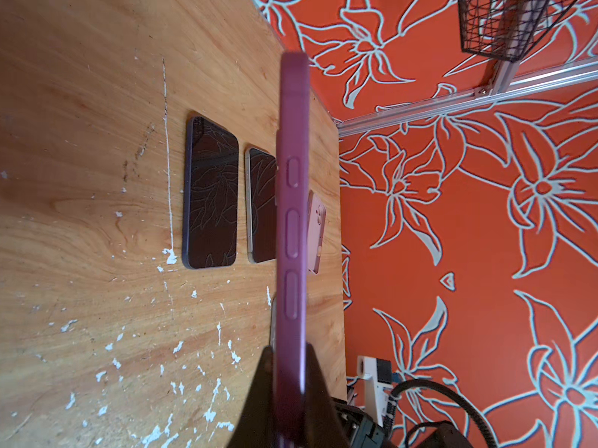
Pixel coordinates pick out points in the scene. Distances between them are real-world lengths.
How far is the spot at pixel (371, 263) located from the spot at pixel (68, 319)? Answer in a sentence. I get 701 millimeters.
Depth order question: does the spot at pixel (371, 263) come after the spot at pixel (68, 319) going away from the camera? (Y/N) Y
Camera-wise, the spot at pixel (543, 299) or the spot at pixel (299, 264), which is closer? Answer in a sentence. The nearer one is the spot at pixel (299, 264).
